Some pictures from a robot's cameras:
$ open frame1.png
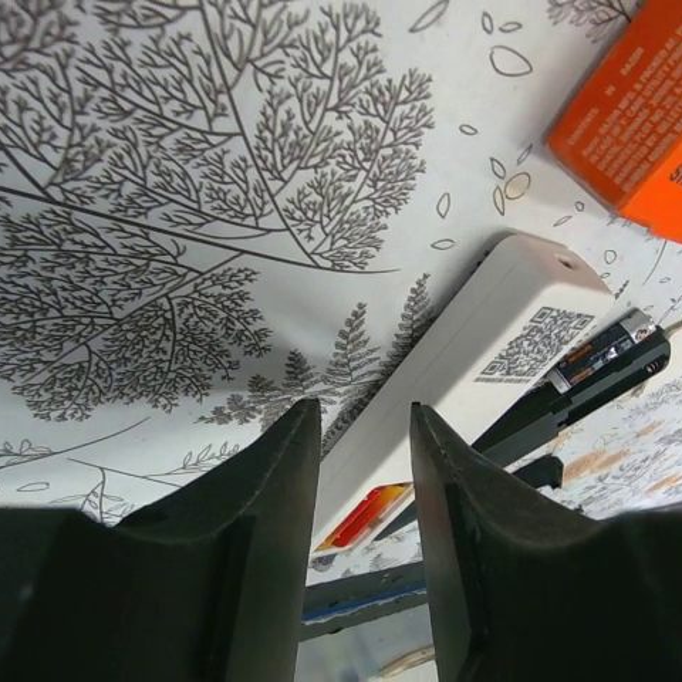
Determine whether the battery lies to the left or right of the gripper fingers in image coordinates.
Right

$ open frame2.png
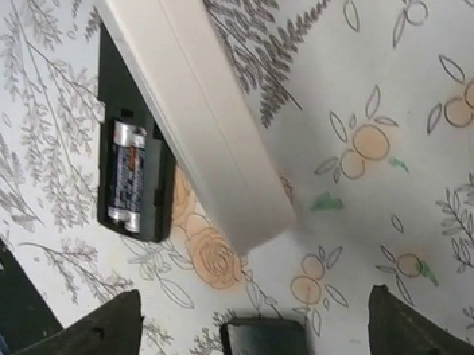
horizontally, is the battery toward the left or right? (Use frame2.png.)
Left

